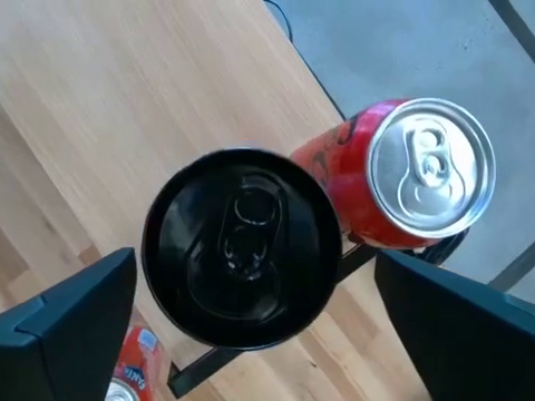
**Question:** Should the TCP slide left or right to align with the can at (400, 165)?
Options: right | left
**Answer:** right

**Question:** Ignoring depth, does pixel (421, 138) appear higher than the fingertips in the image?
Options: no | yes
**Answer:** yes

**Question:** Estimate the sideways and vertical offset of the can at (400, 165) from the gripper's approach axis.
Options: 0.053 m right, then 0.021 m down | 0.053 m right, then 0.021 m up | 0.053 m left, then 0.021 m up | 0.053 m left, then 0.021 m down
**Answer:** 0.053 m right, then 0.021 m up

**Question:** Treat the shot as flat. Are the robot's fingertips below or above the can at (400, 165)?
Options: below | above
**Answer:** below

